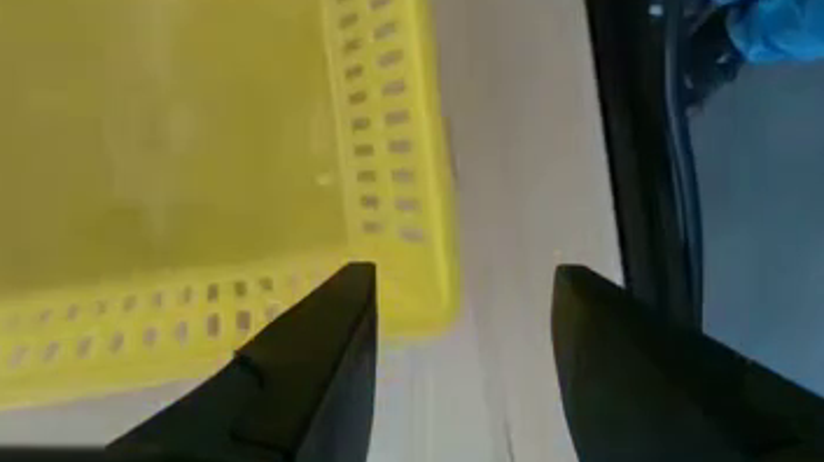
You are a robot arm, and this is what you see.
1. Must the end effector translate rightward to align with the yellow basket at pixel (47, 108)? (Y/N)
N
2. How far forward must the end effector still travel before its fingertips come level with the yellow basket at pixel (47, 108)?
9.8 centimeters forward.
